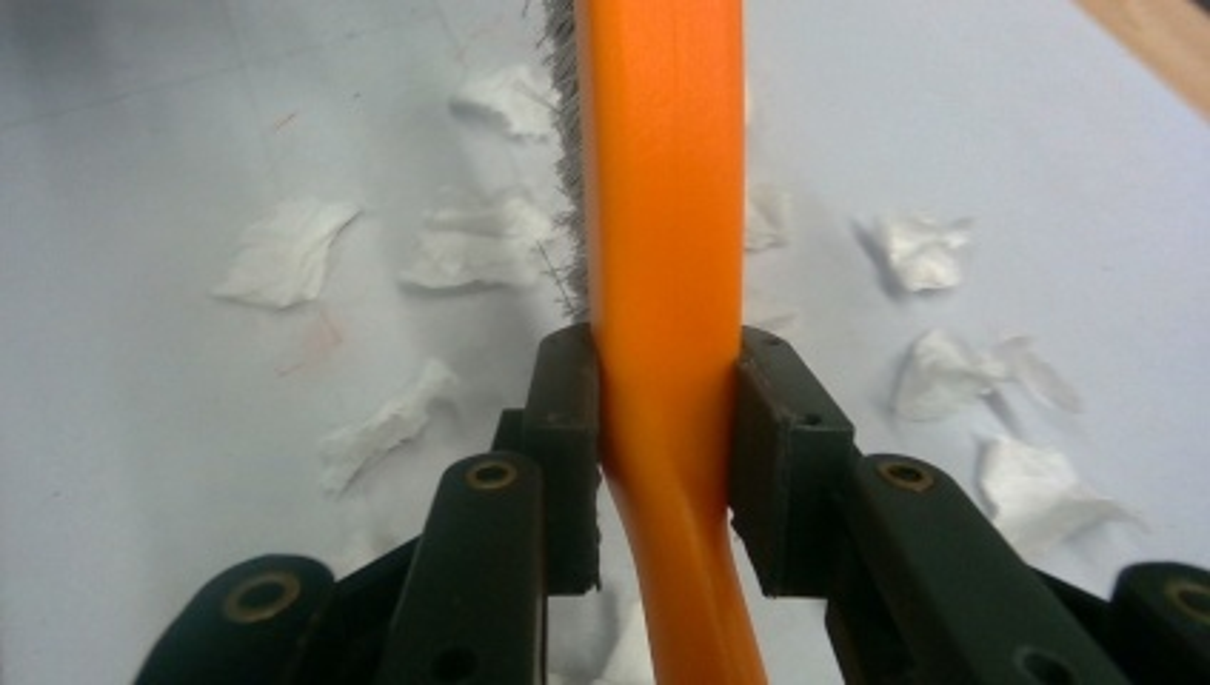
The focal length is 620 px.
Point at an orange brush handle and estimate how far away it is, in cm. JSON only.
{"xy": [660, 47], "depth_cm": 8.2}
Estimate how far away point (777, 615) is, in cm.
18.9
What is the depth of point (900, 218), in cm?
24.3
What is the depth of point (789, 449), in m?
0.075
